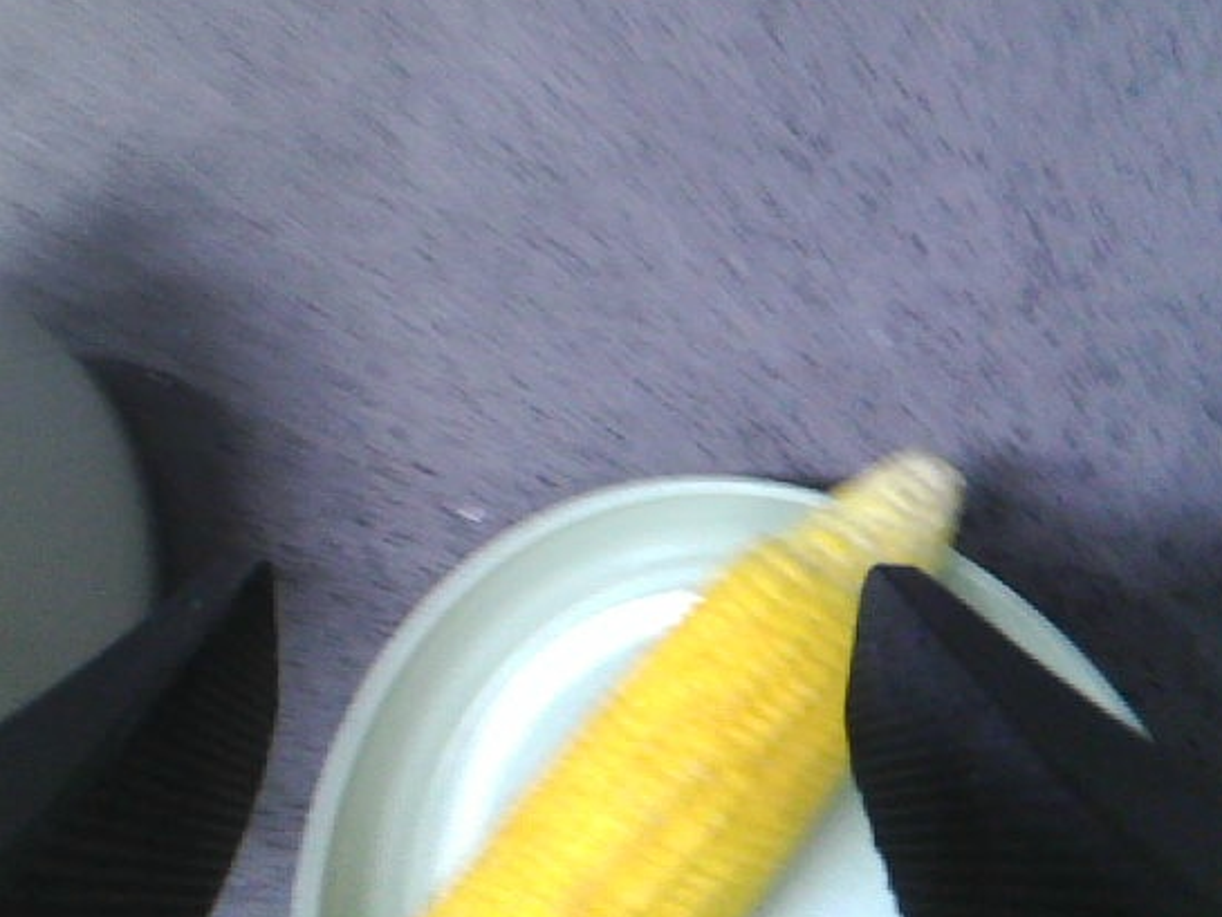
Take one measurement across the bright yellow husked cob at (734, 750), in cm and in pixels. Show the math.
Real size: about 4.2 cm
Endpoints: (634, 666), (813, 816)
Apparent size = sqrt((813 - 634)^2 + (816 - 666)^2) = 234 px
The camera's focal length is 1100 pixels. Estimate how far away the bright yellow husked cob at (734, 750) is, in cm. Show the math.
Distance from the camera = focal length * real size / apparent size = 1100 * 4.2 / 234 = 19.7 cm
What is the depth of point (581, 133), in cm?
33.2
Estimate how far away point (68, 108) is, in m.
0.440
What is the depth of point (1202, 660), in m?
0.220
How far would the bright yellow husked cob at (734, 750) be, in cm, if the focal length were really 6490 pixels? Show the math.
Distance from the camera = focal length * real size / apparent size = 6490 * 4.2 / 234 = 116.5 cm
